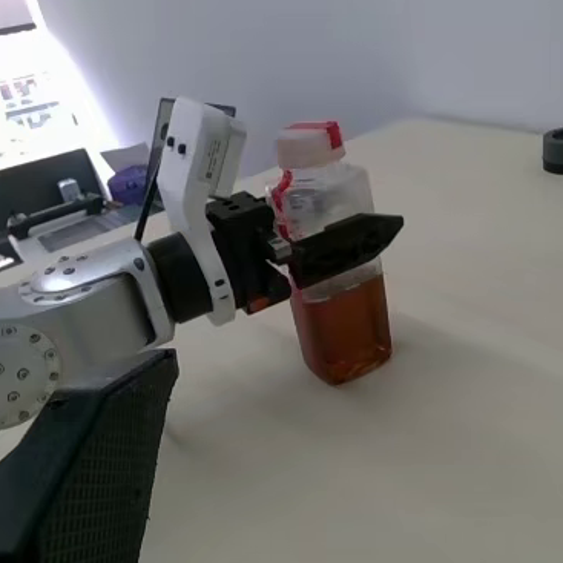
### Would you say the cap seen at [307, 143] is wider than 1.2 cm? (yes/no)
yes

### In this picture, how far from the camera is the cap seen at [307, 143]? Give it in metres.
0.321 m

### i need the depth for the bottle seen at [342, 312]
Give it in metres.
0.355 m

